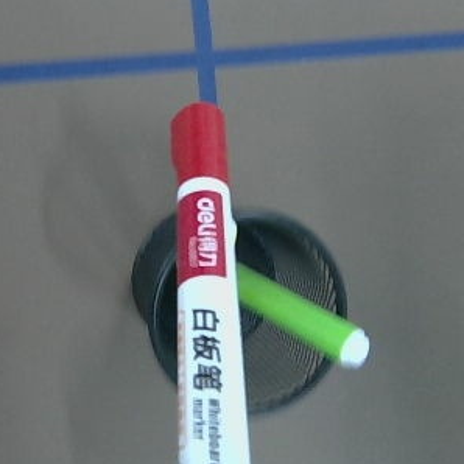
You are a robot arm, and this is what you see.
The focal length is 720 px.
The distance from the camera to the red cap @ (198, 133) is 21 centimeters.
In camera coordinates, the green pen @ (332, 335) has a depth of 31 centimeters.
